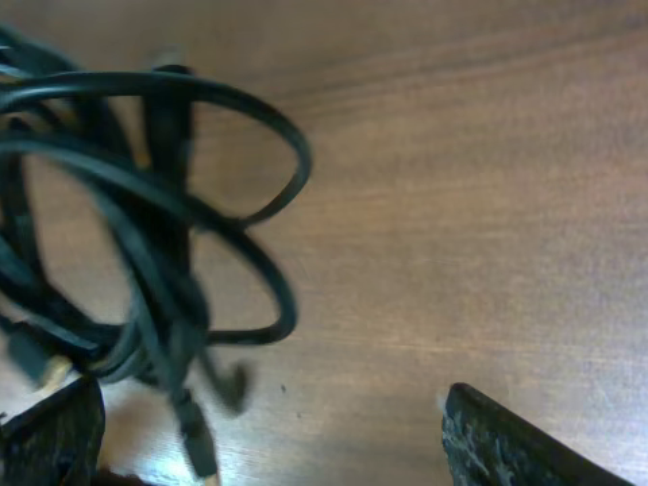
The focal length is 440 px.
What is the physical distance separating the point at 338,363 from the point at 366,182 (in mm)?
136

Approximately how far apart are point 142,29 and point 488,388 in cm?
43.3

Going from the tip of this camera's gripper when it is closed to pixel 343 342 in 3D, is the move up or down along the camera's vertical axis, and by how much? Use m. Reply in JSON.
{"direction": "down", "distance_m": 0.039}

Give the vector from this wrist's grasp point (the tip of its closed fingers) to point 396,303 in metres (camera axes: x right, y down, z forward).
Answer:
(0.061, 0.008, 0.223)

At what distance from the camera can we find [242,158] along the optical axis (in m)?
0.366

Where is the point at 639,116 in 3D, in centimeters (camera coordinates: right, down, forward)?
(18.1, -7.3, 27.2)

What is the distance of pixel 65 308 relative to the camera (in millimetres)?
160

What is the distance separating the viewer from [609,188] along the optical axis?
0.276 meters

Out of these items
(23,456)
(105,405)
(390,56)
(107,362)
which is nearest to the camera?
(23,456)

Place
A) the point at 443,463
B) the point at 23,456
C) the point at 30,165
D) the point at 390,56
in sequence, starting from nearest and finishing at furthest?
the point at 23,456
the point at 443,463
the point at 390,56
the point at 30,165

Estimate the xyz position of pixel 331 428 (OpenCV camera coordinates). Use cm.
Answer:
(0.5, 14.0, 33.2)

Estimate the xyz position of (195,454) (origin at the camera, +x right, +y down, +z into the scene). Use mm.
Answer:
(-42, 68, 137)

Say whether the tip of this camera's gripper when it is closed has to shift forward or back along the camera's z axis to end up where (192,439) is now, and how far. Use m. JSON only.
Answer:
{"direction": "forward", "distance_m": 0.040}

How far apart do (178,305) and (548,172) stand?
0.253 m

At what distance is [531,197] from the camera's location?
290mm

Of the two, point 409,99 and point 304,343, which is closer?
point 409,99

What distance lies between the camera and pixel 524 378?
28.8 centimetres

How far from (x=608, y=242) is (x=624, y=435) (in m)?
0.111

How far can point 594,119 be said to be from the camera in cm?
27.9

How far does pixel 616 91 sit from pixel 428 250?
142mm

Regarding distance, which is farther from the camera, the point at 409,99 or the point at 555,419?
the point at 409,99

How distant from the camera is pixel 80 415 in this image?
7.9 cm

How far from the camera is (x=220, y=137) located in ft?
1.230

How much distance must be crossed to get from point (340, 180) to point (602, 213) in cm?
16.6

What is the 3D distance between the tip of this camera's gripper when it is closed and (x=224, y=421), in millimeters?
306

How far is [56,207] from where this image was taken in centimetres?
45.1

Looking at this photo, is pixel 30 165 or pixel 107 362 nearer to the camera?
pixel 107 362
